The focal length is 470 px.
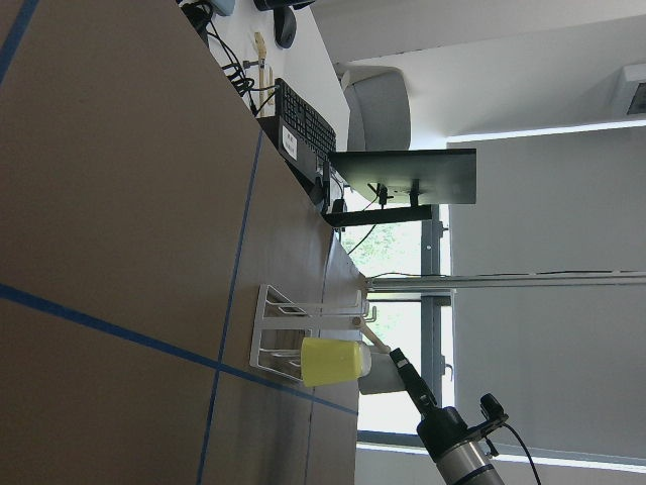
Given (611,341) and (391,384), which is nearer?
(391,384)

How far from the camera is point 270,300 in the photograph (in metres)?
0.80

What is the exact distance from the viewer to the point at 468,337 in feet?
7.97

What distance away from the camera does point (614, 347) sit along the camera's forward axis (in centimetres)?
222.0

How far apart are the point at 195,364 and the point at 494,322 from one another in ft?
6.93

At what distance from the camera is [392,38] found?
7.434 feet

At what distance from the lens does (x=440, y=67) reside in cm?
231.0

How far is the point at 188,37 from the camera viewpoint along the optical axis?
0.60 m

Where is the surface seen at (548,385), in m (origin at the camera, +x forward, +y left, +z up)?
(2.254, -1.082, -0.674)

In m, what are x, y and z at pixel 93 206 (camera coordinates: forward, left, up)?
(0.441, 0.217, 0.036)

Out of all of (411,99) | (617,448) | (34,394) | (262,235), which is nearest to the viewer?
(34,394)

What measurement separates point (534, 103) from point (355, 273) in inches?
69.92

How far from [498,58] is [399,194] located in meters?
1.36

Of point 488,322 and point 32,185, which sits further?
point 488,322

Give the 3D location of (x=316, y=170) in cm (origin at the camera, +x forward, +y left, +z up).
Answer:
(117.1, 1.8, 18.7)

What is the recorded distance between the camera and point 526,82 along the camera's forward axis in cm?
237.3

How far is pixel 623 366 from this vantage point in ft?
7.17

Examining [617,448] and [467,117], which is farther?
[467,117]

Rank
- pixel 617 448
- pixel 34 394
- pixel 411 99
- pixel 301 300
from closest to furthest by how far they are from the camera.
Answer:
pixel 34 394 → pixel 301 300 → pixel 617 448 → pixel 411 99

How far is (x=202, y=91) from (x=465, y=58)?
1.95 meters

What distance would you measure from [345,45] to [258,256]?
187.3 cm

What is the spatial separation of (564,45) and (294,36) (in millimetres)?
1568

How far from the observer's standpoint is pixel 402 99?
238.8cm
